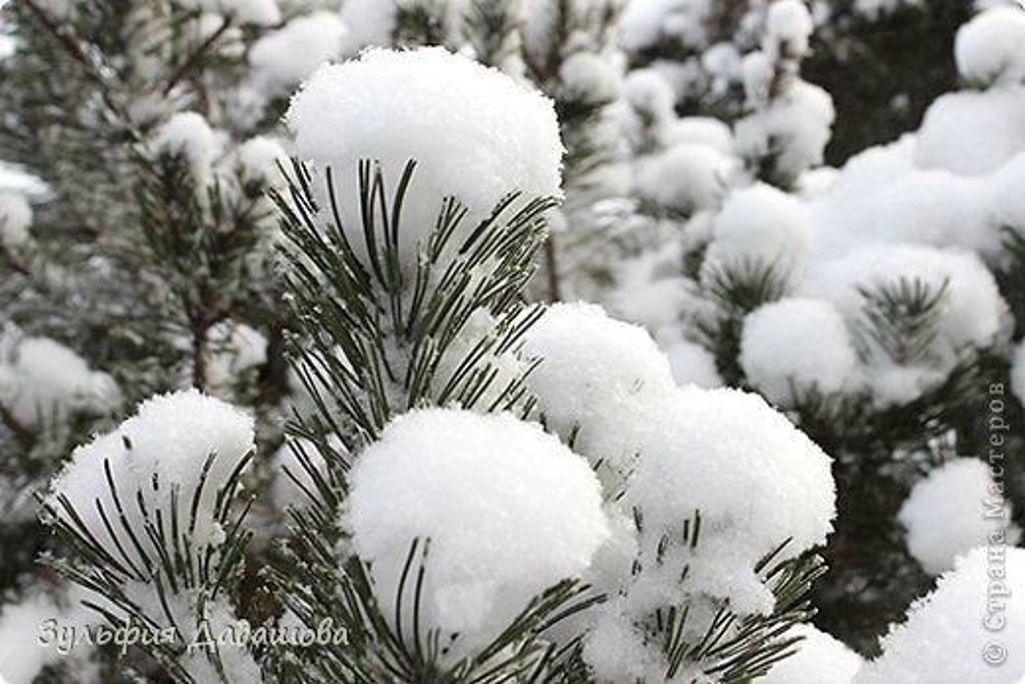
Edge to edge, how wide is the snow cap on pine branch near (428,131)?
(A) 149 mm (B) 85 mm
B
Could you estimate how far the snow cap on pine branch near (428,131) is from the camera?
(A) 845 mm (B) 460 mm
B
